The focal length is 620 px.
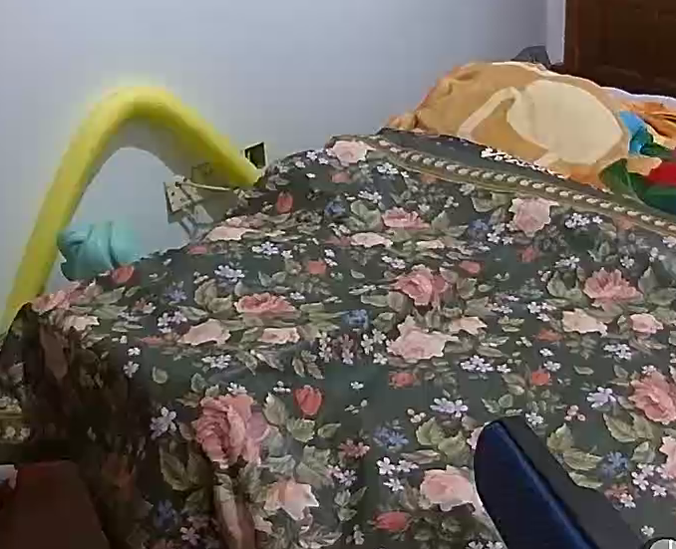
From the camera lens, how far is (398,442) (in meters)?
0.463

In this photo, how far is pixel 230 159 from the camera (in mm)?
1405

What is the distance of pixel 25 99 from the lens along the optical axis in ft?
3.396

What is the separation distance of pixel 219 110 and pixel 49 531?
101.2 cm

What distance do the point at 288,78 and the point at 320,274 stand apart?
1.056m

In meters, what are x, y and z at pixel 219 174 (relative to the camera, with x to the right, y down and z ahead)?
(-0.280, -0.239, 1.444)

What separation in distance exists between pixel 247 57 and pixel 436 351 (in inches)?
43.38

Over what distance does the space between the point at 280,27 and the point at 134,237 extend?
0.736 metres

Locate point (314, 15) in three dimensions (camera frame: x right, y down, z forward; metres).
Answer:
(-0.043, -0.697, 1.564)

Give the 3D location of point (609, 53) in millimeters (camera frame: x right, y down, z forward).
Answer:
(1389, -1047, 2700)

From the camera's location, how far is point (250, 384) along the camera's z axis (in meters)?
0.480

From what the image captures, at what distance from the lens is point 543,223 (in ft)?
2.329

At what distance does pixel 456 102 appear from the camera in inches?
36.90

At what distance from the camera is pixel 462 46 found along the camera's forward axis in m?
2.206

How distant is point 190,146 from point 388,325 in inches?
36.74

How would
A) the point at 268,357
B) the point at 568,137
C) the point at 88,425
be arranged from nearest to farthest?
the point at 268,357 < the point at 88,425 < the point at 568,137

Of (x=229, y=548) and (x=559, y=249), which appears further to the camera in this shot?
(x=559, y=249)

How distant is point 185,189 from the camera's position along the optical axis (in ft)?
4.613

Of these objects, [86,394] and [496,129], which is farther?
[496,129]

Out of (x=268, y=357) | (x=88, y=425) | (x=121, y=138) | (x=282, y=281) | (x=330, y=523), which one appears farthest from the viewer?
(x=121, y=138)

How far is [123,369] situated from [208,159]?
980 millimetres

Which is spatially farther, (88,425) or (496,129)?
(496,129)

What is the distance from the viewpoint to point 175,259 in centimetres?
63.6
